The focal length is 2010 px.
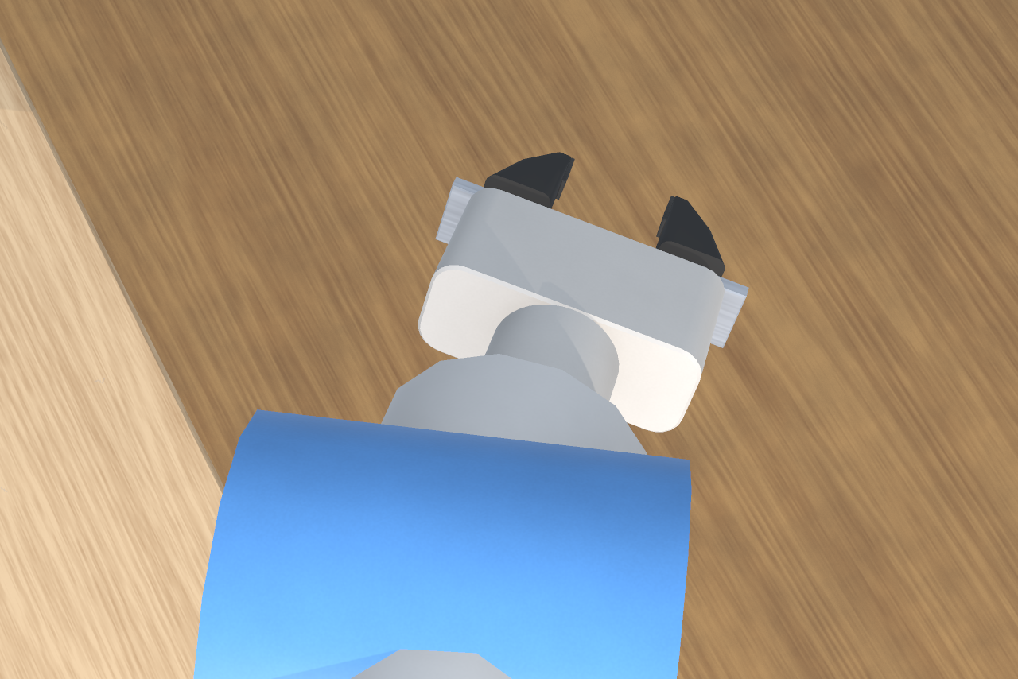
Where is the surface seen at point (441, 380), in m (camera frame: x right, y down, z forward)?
(-0.019, 0.012, 0.567)

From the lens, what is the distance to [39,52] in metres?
1.793

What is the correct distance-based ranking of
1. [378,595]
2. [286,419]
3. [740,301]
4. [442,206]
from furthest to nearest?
[442,206] > [740,301] > [286,419] > [378,595]

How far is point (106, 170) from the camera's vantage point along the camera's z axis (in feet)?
5.728

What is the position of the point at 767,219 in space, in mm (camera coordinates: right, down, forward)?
(222, -104, 1732)

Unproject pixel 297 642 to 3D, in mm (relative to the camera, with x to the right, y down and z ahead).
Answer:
(-51, 73, 488)

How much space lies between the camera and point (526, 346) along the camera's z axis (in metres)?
0.605

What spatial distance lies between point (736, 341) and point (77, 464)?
3.150ft

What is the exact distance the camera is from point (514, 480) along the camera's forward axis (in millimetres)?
510

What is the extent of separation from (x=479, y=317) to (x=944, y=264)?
3.766 feet

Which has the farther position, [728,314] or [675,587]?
[728,314]

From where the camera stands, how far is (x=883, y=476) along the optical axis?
64.51 inches

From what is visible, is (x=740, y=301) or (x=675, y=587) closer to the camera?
(x=675, y=587)

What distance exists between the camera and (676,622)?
487mm

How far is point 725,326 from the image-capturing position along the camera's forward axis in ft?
2.203

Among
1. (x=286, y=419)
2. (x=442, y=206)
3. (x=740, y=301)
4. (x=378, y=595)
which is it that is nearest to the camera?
(x=378, y=595)

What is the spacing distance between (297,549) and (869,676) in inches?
45.21

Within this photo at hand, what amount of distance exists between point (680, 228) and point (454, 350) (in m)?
0.090

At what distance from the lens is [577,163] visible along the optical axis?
69.00 inches

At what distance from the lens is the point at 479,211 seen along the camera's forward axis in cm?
64.9

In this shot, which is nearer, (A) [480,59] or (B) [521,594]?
(B) [521,594]

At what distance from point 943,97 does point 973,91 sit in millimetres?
27

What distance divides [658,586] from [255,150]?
131.0 centimetres
